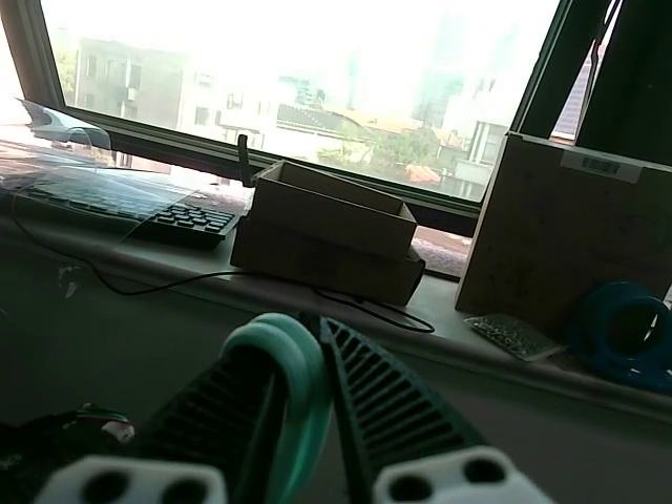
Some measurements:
For the surface at (575, 320) versus the surface at (181, 131), closer to the camera is the surface at (575, 320).
Measured from the camera, the keyboard at (169, 221) sits behind the surface at (621, 399) by 3.1 inches.
The blue tape roll at (625, 331) has a depth from the camera of 19.3 inches.
In camera coordinates, the surface at (544, 337) has a depth of 19.3 inches.
From the viewpoint of this photo, the surface at (364, 212) is 18.2 inches away.
The range from the camera to the surface at (424, 342) is 18.4 inches.
